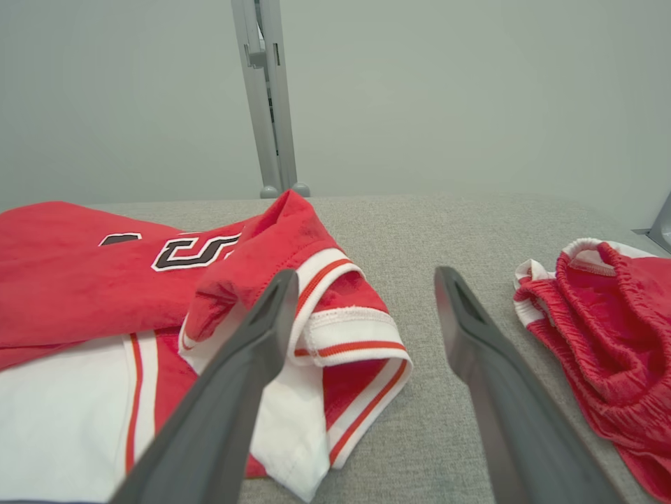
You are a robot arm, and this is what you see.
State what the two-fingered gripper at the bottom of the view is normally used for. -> It is used to grasp and hold objects between its two fingers.
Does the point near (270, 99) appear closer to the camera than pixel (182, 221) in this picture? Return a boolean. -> False
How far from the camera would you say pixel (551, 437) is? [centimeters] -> 5.5 cm
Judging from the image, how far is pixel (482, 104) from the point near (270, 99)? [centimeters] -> 41.6 cm
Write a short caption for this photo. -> Gripper approaching crumpled clothing
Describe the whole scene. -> Red and white fabric with striped trim and black-and-white lettering lies crumpled on a speckled grey surface to the left, and another bunched red and white piece sits at the right edge. Two dark, blurry gripper fingers reach in from the bottom. Behind the surface is a plain pale backdrop with a grey metal upright in front of it.
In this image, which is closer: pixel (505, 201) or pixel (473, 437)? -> Pixel (473, 437)
